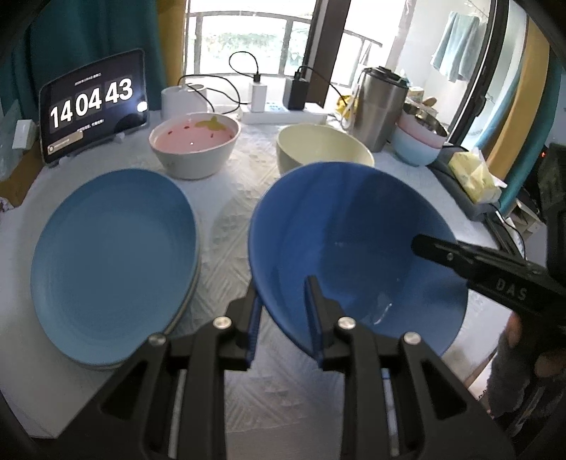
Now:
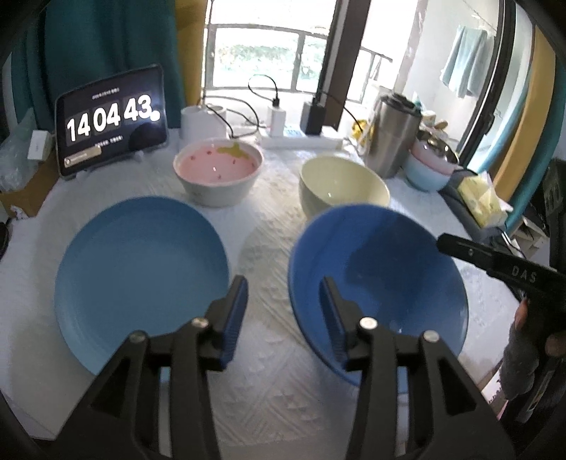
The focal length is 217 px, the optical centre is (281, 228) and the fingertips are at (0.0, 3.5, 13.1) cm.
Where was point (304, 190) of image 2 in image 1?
[281, 155]
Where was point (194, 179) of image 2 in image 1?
[168, 150]
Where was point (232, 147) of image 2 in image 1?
[210, 120]
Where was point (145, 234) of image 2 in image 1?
[119, 207]
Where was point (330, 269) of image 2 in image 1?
[309, 234]
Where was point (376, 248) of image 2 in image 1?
[359, 211]
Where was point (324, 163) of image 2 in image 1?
[304, 131]
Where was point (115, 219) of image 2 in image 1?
[89, 195]
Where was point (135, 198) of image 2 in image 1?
[110, 172]
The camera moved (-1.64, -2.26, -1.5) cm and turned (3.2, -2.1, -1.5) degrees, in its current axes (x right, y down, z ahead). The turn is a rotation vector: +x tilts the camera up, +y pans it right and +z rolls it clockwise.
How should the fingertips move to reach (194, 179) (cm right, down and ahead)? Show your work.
In image 1: (168, 150)
Lens distortion: too large to triangulate
Estimated depth ≈ 28.8 cm
Right of the camera ≈ -12.6 cm
Down from the camera ≈ -7.0 cm
From the fingertips = (right, down, depth) − fingertips = (-12.6, -7.0, 28.8) − (0.0, 3.5, 13.1) = (-12.6, -10.5, 15.7) cm
Between the fingers? no
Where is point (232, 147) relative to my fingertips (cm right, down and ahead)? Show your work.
In image 1: (210, 120)
Lens distortion: too large to triangulate
Estimated depth ≈ 30.7 cm
Right of the camera ≈ -7.5 cm
Down from the camera ≈ -12.2 cm
From the fingertips = (right, down, depth) − fingertips = (-7.5, -12.2, 30.7) − (0.0, 3.5, 13.1) = (-7.5, -15.7, 17.6) cm
Between the fingers? no
